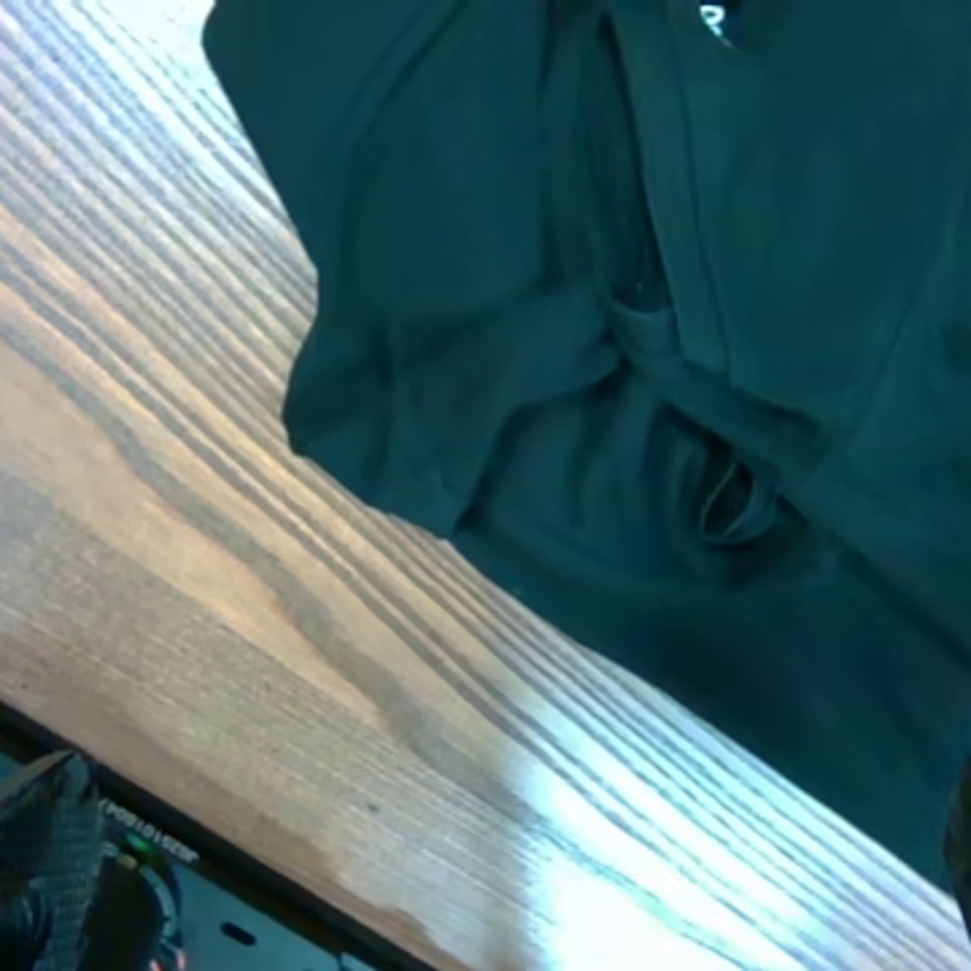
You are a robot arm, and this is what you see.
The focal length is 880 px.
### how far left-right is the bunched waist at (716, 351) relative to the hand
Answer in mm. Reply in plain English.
Measured sideways from the fingers, the position of the bunched waist at (716, 351) is 57 millimeters to the right.

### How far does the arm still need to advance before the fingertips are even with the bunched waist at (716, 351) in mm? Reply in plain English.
Moving straight along its axis, the tool tip reaches the level of the bunched waist at (716, 351) after 187 millimeters.

